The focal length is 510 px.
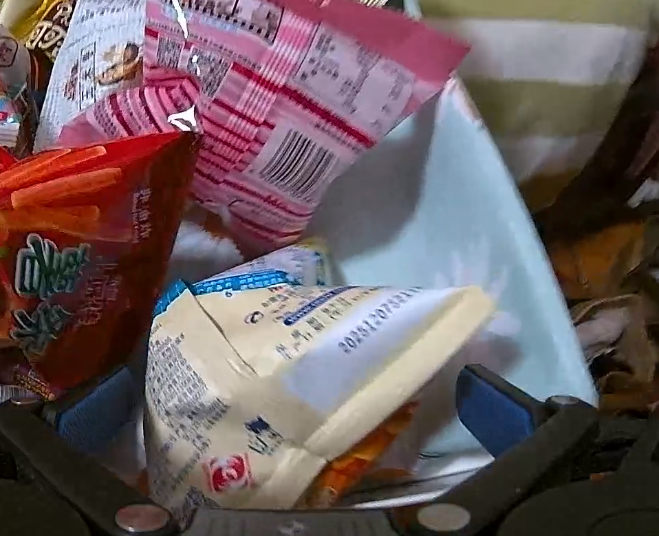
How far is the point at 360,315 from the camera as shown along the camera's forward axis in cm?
12.7

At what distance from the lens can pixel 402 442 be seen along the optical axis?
16.2 centimetres

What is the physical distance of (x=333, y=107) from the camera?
171mm

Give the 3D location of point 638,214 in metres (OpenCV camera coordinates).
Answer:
(0.601, -0.098, 0.860)

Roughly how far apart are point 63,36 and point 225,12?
0.136 metres

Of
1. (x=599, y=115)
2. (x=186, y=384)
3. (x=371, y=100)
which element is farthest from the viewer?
(x=599, y=115)

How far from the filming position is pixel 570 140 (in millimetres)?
548

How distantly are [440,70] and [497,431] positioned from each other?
0.131m

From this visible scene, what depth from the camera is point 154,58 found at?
6.33 inches

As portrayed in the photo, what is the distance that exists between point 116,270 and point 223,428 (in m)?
0.066

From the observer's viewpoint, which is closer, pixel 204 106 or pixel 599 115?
pixel 204 106

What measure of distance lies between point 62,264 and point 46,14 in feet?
0.611

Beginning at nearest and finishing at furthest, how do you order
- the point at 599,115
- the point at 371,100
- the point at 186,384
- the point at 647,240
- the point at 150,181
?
the point at 186,384
the point at 150,181
the point at 371,100
the point at 599,115
the point at 647,240

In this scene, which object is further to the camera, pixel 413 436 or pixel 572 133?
pixel 572 133

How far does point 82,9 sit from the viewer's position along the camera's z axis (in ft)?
0.695

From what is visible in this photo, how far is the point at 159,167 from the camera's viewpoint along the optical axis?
0.497 ft

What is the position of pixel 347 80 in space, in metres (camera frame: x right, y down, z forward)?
(0.007, -0.065, 0.170)

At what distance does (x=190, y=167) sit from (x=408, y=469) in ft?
0.406

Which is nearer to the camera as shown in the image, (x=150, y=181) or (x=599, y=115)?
(x=150, y=181)

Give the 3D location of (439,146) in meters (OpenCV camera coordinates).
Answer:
(0.044, -0.048, 0.198)

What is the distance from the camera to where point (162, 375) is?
5.26 inches

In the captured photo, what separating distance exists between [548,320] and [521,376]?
0.019 meters

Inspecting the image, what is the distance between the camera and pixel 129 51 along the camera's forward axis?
0.194 m
